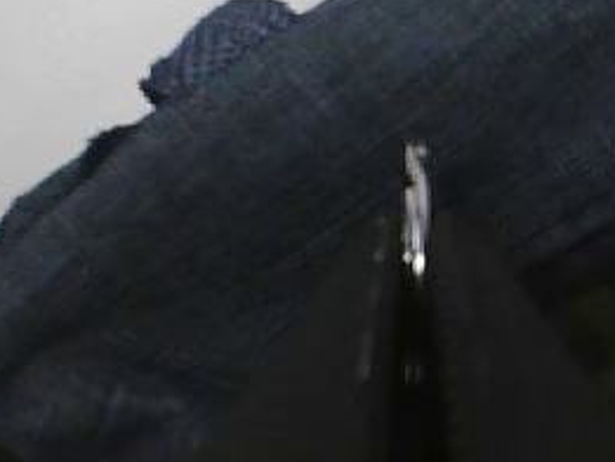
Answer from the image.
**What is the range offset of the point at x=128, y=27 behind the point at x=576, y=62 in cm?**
30.7

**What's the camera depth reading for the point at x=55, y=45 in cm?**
44.3

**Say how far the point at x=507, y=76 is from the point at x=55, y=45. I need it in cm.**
33.5

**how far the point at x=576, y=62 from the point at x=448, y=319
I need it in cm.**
5.1

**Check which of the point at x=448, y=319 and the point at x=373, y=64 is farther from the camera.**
point at x=373, y=64

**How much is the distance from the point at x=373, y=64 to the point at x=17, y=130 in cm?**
30.8

